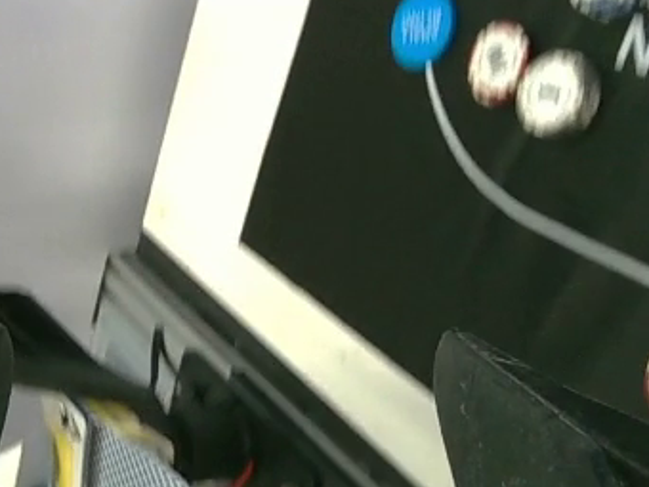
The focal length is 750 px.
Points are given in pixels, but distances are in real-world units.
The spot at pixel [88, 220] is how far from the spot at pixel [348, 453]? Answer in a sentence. The spot at pixel [348, 453] and the spot at pixel [88, 220] are 400 millimeters apart.
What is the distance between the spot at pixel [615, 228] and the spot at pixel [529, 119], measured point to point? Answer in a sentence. The distance from the spot at pixel [615, 228] to the spot at pixel [529, 119] is 74 millimeters.
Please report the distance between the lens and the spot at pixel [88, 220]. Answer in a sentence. The spot at pixel [88, 220] appears at a camera distance of 785 millimeters.
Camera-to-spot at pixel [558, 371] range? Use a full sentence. The camera's distance to the spot at pixel [558, 371] comes out to 428 millimeters.
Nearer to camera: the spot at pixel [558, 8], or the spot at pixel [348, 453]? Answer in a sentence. In the depth comparison of the spot at pixel [558, 8] and the spot at pixel [348, 453], the closer one is the spot at pixel [558, 8].
